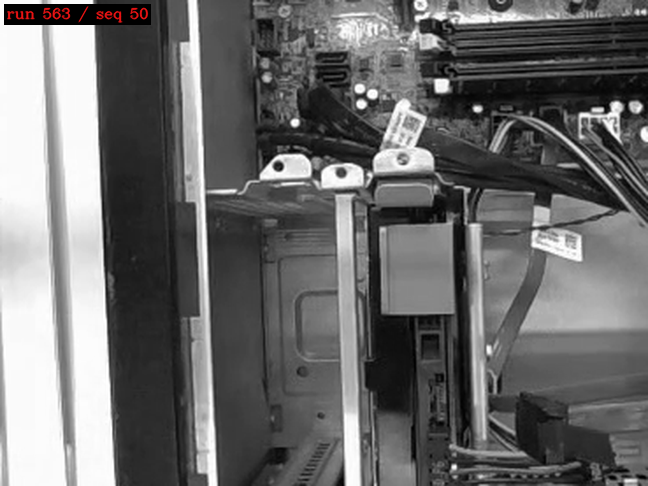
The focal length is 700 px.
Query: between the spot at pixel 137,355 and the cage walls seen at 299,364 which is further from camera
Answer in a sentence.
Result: Between the spot at pixel 137,355 and the cage walls seen at 299,364, the one lying at greater depth is the cage walls seen at 299,364.
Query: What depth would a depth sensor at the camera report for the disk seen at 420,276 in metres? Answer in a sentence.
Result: The camera sees the disk seen at 420,276 at a depth of 0.199 m.
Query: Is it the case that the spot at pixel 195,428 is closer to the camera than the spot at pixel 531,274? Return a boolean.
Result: true
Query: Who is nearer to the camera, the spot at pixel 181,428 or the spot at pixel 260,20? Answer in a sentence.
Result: The spot at pixel 181,428 and the spot at pixel 260,20 differ in depth, and the closer of them is the spot at pixel 181,428.
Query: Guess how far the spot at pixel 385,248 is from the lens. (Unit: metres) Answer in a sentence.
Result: The spot at pixel 385,248 has a depth from the camera of 0.200 m.
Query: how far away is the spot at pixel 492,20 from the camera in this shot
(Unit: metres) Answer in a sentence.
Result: The depth of the spot at pixel 492,20 is 0.333 m.
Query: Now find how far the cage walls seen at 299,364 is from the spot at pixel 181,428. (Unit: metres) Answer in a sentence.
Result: Between the spot at pixel 181,428 and the cage walls seen at 299,364, the distance is 0.167 m.
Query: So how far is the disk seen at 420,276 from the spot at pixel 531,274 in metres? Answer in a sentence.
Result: As the crow flies, the disk seen at 420,276 to the spot at pixel 531,274 is 0.098 m.
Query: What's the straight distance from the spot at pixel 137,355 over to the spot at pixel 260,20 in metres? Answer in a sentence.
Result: The actual distance between the spot at pixel 137,355 and the spot at pixel 260,20 is close to 0.203 m.
